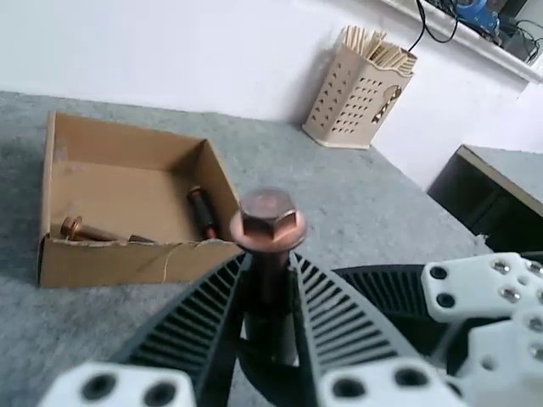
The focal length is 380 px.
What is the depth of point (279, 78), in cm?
65.1
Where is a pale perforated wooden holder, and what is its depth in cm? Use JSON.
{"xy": [361, 90], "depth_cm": 66.6}
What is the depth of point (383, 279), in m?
0.138
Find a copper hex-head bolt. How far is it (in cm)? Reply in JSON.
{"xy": [271, 223], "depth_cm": 10.2}
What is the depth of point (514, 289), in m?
0.109
